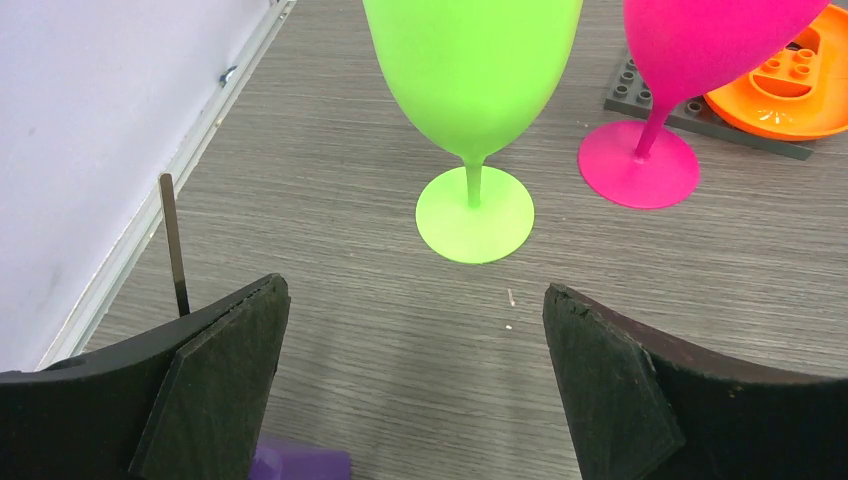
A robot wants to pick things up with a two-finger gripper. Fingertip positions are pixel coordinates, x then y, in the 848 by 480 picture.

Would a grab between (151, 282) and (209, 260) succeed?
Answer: Yes

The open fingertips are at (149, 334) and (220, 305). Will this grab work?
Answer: No

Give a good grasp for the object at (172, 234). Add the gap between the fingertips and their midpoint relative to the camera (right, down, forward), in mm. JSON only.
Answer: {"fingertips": [[157, 258], [199, 240]], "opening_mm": 29, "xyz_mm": [-161, 5, 282]}

